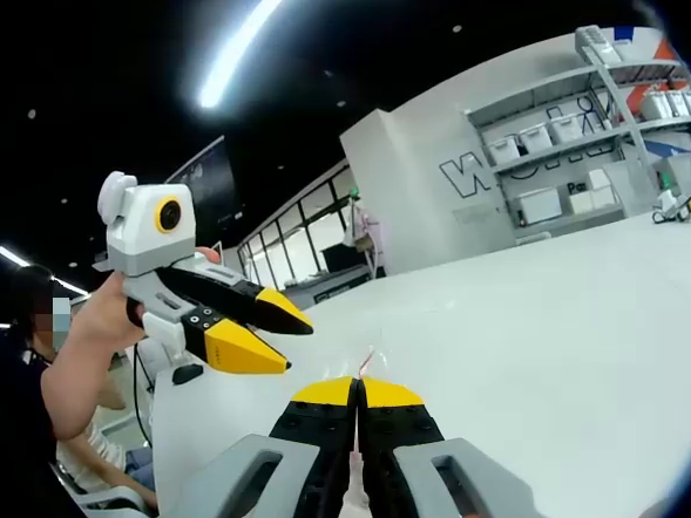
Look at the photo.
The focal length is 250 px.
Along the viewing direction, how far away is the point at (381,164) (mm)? 2776mm.
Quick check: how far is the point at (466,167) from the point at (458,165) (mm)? 97mm.
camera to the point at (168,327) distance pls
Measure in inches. 4.9in.
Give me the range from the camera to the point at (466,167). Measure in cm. 238.6cm.
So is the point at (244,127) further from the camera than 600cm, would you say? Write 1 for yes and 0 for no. 0
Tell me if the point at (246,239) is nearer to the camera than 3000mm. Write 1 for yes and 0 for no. 0
